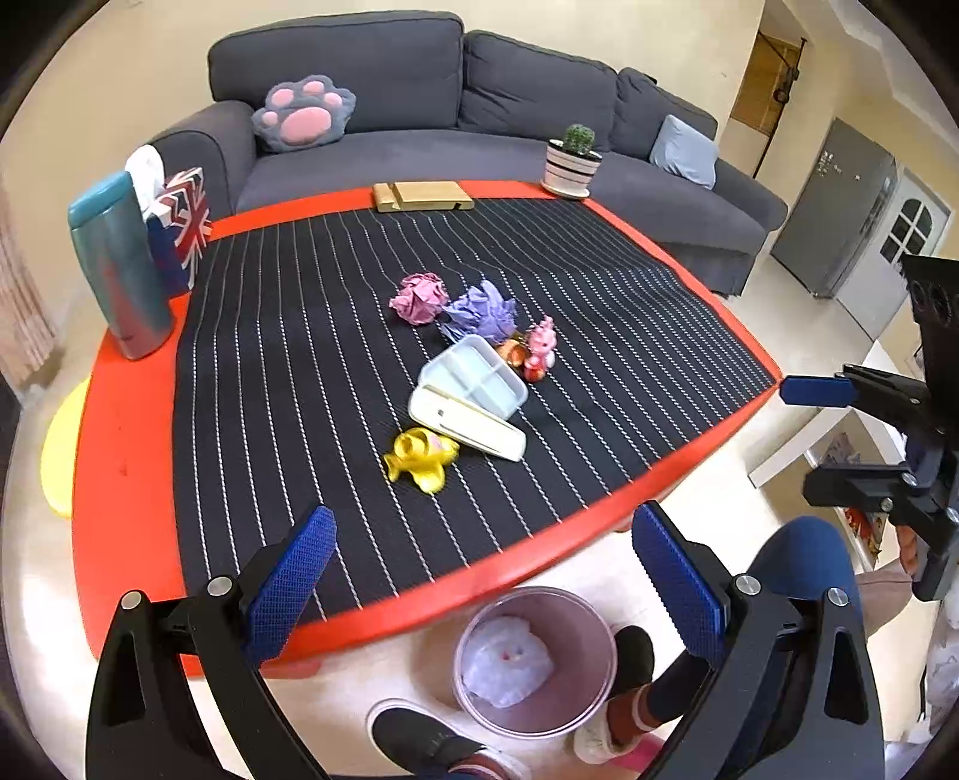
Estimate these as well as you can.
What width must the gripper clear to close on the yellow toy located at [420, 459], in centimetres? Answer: 3.1
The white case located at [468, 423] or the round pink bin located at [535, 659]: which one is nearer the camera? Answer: white case
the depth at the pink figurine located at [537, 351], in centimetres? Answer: 25.5
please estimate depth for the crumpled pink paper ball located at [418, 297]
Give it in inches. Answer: 10.3
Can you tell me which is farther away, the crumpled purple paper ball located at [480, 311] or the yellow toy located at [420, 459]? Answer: crumpled purple paper ball
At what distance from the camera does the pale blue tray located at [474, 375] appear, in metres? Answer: 0.240
